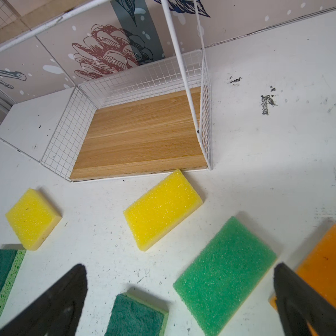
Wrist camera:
To touch the light green sponge @ (224,273), the robot must shift its gripper 5.6 cm right, 12.4 cm down and 8.6 cm forward.
